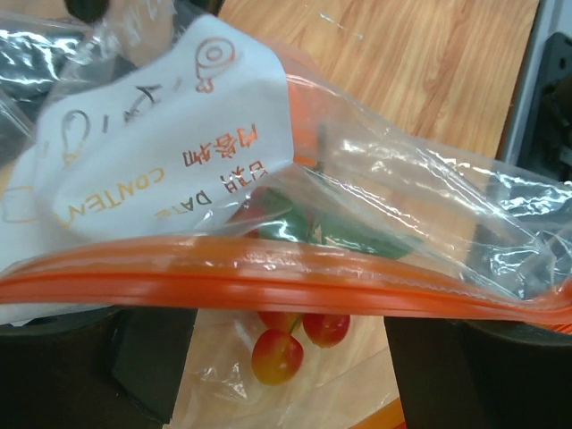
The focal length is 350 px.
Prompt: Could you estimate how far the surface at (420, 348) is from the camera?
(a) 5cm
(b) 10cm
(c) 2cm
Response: (b)

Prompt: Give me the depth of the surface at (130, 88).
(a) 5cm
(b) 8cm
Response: (b)

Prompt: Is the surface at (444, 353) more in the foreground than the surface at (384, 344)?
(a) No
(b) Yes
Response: (b)

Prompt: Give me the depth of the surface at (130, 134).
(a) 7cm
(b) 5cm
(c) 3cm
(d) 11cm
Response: (a)

